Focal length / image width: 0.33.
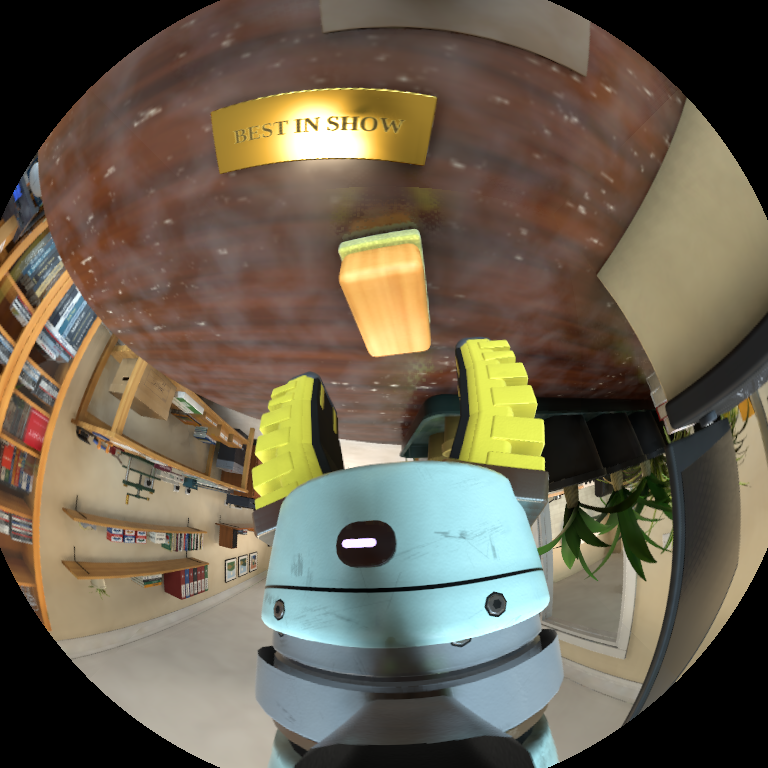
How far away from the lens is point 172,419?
1808 mm

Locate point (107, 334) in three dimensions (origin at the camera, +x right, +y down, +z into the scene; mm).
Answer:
(-1930, -346, 958)

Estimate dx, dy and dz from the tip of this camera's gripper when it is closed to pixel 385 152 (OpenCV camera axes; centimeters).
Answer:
(-0.3, -11.6, -3.3)

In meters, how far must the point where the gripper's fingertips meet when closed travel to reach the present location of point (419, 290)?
0.058

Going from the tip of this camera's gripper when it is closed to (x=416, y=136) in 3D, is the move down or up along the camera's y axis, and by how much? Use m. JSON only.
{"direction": "up", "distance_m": 0.120}

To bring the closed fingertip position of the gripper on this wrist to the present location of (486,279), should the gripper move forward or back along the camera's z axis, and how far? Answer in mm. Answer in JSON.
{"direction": "forward", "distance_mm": 45}

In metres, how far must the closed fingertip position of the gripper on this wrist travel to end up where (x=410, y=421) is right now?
0.291

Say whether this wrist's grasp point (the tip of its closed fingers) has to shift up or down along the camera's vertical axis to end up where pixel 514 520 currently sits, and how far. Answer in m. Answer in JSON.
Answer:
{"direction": "down", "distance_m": 0.023}

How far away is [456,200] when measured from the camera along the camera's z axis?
0.371ft

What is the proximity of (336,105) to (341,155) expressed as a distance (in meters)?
0.028

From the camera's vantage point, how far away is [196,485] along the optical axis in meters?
1.871

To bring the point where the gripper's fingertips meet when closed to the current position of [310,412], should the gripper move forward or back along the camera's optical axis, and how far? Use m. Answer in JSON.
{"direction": "back", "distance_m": 0.022}

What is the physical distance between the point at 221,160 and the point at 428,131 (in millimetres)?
106

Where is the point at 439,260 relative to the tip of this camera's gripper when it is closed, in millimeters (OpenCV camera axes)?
(33, -87, 34)

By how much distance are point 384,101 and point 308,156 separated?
0.152ft

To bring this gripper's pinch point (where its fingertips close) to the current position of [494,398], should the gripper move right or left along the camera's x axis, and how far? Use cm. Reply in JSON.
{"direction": "right", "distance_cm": 3.1}

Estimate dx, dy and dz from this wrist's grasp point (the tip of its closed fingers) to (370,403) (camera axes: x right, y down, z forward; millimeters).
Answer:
(-22, 22, 223)

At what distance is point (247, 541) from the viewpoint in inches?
124.96

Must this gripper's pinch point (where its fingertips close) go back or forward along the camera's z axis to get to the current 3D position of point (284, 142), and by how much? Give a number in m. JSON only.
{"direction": "back", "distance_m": 0.044}

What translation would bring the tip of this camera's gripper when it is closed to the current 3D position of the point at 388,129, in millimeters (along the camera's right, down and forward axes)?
(-2, -122, -45)
